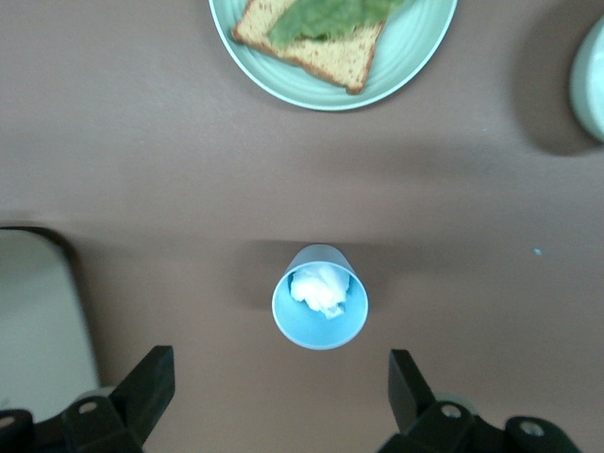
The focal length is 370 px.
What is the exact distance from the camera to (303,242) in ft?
1.195

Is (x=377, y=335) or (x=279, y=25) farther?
(x=377, y=335)

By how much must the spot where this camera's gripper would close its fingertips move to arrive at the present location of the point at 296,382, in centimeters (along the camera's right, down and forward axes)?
(0.1, 10.7, 24.2)

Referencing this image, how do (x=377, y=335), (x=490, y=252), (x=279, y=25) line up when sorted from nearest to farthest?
(x=279, y=25), (x=490, y=252), (x=377, y=335)

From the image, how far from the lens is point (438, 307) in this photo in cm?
37.7

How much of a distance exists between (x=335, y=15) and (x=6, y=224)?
0.374 meters

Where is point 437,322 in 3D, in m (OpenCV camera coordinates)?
(0.139, 0.096, 0.381)

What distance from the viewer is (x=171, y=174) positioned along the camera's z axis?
0.351m

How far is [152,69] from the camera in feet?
1.073

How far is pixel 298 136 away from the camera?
339mm

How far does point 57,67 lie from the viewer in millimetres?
329

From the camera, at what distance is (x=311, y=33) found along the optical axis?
28.4 centimetres

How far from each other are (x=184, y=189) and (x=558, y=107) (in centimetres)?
35.2

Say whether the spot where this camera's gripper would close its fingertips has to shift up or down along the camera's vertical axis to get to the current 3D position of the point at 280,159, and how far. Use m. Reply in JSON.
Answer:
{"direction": "up", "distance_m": 0.129}

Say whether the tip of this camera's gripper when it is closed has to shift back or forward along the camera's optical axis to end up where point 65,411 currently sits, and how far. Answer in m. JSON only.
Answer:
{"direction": "back", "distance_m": 0.059}

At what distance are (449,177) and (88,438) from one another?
332mm

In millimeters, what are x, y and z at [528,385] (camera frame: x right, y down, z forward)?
(245, 170, 397)

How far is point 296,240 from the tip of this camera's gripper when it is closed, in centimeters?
20.6

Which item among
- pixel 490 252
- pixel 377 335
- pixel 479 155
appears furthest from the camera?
pixel 377 335

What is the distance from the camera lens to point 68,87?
33.3 centimetres

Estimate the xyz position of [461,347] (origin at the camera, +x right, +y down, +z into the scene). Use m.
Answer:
(0.167, 0.125, 0.388)

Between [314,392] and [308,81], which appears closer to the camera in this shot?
[308,81]

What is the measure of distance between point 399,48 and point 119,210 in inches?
11.87

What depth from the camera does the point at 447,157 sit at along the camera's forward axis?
339 mm

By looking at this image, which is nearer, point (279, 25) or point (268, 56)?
point (279, 25)

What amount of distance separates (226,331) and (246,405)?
0.095m

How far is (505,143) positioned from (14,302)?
0.446 m
